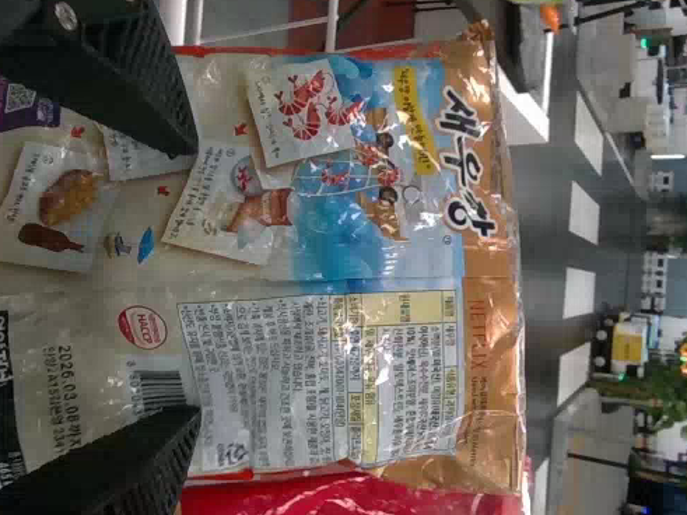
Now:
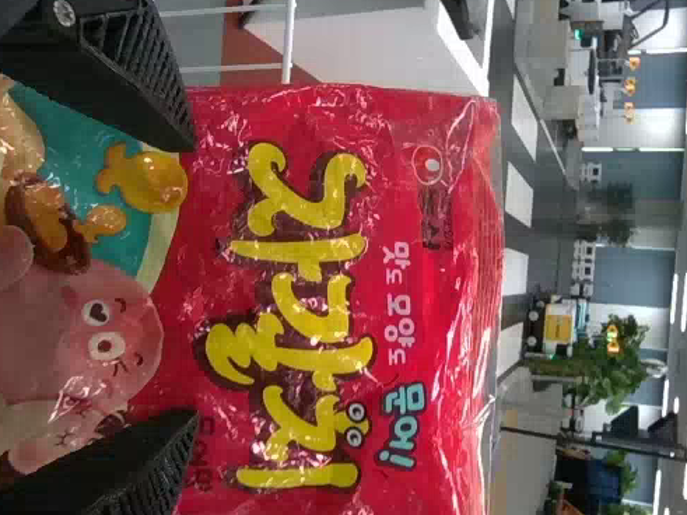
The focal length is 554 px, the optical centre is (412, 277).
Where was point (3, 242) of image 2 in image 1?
out of view
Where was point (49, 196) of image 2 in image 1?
out of view
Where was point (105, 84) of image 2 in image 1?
on the gripper
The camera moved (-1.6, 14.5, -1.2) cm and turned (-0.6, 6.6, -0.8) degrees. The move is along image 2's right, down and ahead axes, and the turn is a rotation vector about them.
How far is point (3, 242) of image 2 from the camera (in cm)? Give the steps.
Match in image 1: out of view, so can't triangulate
Depth ~ 16.7 cm
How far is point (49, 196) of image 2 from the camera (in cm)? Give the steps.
Match in image 1: out of view, so can't triangulate
Depth ~ 17.4 cm
